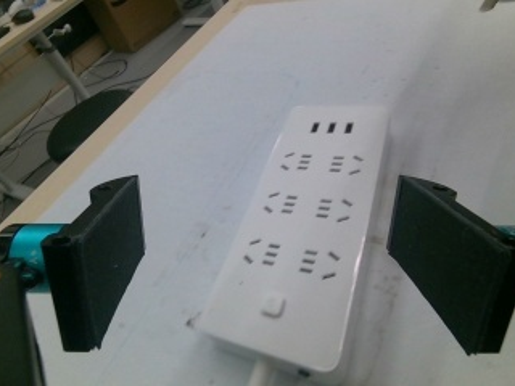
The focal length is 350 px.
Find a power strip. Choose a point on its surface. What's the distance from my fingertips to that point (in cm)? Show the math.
Where the fingertips would meet: pixel (264, 216), depth ≈ 11.4 cm
Power strip: pixel (276, 312), depth ≈ 20.3 cm
Ahead = object depth - fingertip depth = 20.3 - 11.4 = 8.9 cm
Right of the fingertips ≈ 1.4 cm
Down from the fingertips ≈ 6.2 cm
Straight-line distance = sqrt(ahead^2 + right^2 + down^2) = sqrt(8.9^2 + 1.4^2 + 6.2^2) = 10.9 cm
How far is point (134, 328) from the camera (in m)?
0.26
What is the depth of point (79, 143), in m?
0.96
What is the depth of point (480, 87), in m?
0.31
